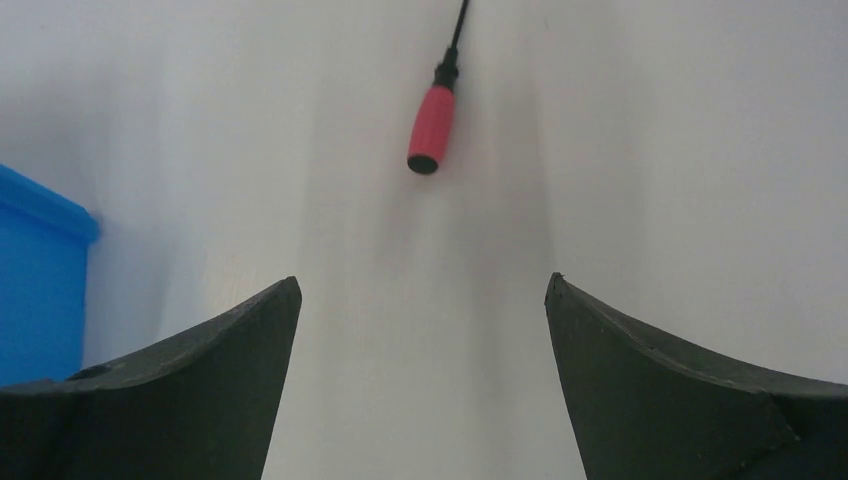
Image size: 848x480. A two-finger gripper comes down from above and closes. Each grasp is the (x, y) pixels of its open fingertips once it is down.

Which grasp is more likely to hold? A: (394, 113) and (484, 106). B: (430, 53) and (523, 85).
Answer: A

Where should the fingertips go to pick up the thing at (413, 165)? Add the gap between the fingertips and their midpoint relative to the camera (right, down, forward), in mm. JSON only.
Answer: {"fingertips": [[409, 107], [473, 110]], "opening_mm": 41, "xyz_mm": [8, -82, 268]}

